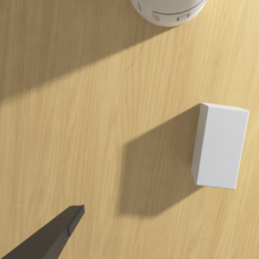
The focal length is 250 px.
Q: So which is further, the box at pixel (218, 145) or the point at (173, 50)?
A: point at (173, 50)
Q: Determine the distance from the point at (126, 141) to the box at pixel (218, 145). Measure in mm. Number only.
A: 84
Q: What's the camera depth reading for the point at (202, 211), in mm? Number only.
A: 224
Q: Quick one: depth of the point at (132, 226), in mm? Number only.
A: 237
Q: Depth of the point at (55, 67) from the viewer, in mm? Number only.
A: 221
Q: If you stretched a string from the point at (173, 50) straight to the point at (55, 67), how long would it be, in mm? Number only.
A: 101
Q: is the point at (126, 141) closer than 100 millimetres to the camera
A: No
